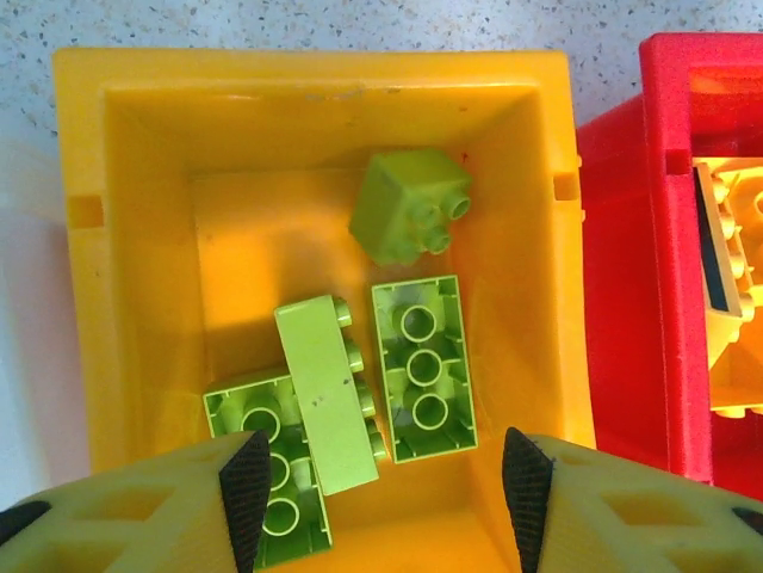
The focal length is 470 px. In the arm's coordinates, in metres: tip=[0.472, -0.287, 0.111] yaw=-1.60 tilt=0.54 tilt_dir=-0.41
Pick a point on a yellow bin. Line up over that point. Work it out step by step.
Yellow bin: pixel (142, 251)
Where the gripper would land: (349, 396)
Gap right in the image ≈ -0.055 m
Gap up in the image ≈ 0.043 m
Image right, in the arm's axes = (cos(yaw), sin(yaw)) = (cos(-1.60), sin(-1.60)) = (-0.029, -1.000)
Image up, in the arm's axes = (-sin(yaw), cos(yaw)) = (1.000, -0.029)
Move = gap right × image right + gap up × image up = -0.055 × (-0.029, -1.000) + 0.043 × (1.000, -0.029) = (0.045, 0.054) m
New position = tip + move = (0.472, -0.287) + (0.045, 0.054) = (0.517, -0.233) m
Length of the move = √(0.045² + 0.054²) = 0.070 m
Already lined up (within 0.02 m)? 0.070 ≥ 0.02, so no
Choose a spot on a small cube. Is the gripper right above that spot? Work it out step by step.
Small cube: pixel (409, 205)
Where the gripper would land: (349, 396)
Gap right in the image ≈ 0.017 m
Gap up in the image ≈ 0.061 m
Image right, in the arm's axes = (cos(yaw), sin(yaw)) = (cos(-1.60), sin(-1.60)) = (-0.029, -1.000)
Image up, in the arm's axes = (-sin(yaw), cos(yaw)) = (1.000, -0.029)
Move = gap right × image right + gap up × image up = 0.017 × (-0.029, -1.000) + 0.061 × (1.000, -0.029) = (0.061, -0.019) m
New position = tip + move = (0.472, -0.287) + (0.061, -0.019) = (0.533, -0.306) m
Length of the move = √(0.061² + (-0.019)²) = 0.064 m
Lined up (within 0.02 m)? 0.064 ≥ 0.02, so no
